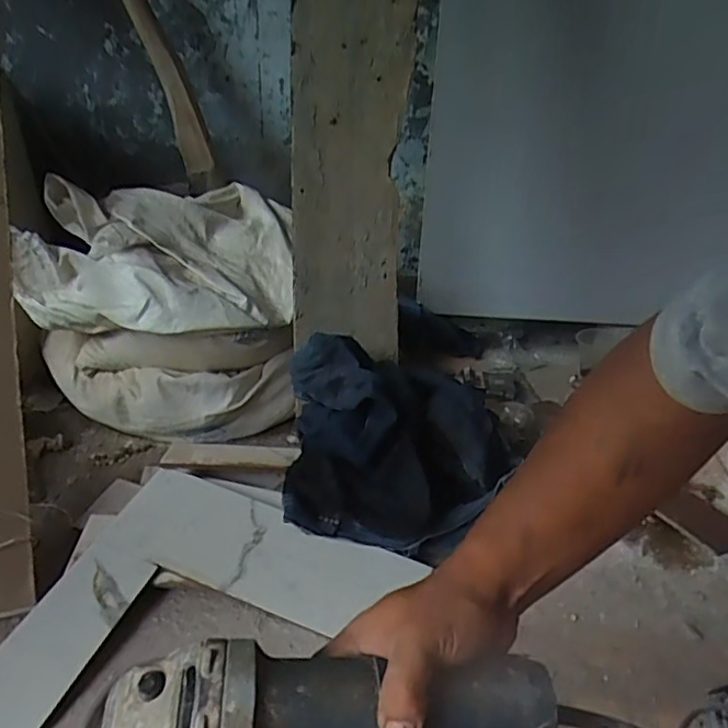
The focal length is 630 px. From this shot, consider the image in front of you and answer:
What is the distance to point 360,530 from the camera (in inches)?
31.55

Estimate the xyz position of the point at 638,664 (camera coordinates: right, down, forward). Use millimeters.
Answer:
(305, 334, 704)

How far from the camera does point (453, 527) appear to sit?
0.80 m

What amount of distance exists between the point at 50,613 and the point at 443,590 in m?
0.52

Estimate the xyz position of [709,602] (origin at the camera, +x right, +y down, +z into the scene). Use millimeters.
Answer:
(428, 295, 784)

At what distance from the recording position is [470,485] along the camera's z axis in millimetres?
872

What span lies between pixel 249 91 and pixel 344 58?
370mm

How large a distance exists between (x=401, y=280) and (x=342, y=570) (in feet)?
2.40

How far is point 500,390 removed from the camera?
116.2 centimetres

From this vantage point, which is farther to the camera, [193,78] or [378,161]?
[193,78]

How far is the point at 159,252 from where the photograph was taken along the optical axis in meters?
0.94

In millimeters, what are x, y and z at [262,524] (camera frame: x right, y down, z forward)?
(-132, 209, 824)

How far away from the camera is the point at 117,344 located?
3.207 feet

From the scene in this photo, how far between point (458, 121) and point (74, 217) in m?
0.60

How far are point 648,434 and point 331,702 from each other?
0.24 metres

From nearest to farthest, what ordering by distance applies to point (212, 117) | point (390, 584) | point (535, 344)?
point (390, 584) < point (212, 117) < point (535, 344)

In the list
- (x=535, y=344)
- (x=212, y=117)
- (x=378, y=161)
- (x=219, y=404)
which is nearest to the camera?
(x=378, y=161)

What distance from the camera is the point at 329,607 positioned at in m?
0.74

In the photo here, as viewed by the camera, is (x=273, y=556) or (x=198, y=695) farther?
(x=273, y=556)

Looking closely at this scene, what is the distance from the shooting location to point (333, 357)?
0.82 metres

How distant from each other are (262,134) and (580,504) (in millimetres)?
932

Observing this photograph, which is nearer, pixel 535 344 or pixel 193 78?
pixel 193 78

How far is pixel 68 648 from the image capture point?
0.67m
